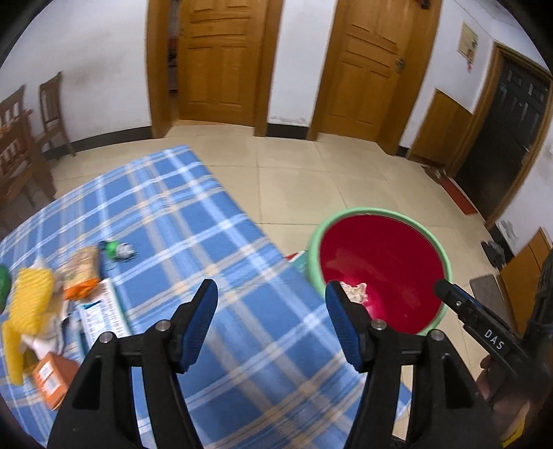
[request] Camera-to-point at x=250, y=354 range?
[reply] 162 millimeters
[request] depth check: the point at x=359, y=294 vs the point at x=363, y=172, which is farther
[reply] the point at x=363, y=172
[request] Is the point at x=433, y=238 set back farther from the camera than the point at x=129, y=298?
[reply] yes
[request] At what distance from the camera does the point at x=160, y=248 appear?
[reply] 222 millimeters
